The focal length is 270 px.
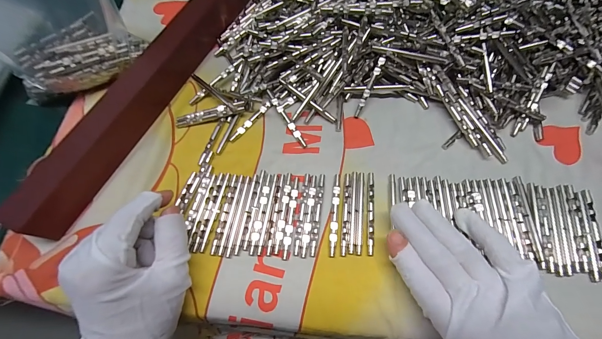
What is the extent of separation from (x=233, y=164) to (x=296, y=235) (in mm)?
85

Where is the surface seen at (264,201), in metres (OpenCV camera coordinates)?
(-0.031, 0.027, 0.228)

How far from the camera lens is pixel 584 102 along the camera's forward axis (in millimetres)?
260

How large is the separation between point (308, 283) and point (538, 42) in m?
0.296

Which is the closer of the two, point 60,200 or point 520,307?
point 520,307

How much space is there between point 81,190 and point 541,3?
0.458 m

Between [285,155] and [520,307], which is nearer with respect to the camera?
[520,307]

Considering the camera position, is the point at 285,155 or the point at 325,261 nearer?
the point at 325,261

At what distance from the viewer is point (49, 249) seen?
0.216 meters

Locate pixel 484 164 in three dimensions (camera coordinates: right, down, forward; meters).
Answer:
(0.160, -0.005, 0.241)

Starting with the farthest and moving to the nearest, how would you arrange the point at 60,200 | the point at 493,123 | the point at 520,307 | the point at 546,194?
the point at 493,123 → the point at 546,194 → the point at 60,200 → the point at 520,307

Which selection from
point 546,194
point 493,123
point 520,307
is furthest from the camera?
point 493,123

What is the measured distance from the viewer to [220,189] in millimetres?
232

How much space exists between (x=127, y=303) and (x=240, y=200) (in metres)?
0.102

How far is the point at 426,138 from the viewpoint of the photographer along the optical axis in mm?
253

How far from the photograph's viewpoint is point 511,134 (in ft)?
0.828

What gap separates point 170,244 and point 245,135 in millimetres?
116

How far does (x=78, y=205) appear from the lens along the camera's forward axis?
0.223 m

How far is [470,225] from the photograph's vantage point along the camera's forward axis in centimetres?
20.1

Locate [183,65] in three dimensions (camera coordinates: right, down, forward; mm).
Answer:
(-120, -105, 274)

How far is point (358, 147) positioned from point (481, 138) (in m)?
0.106

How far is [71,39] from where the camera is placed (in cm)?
26.0

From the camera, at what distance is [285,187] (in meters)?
0.232
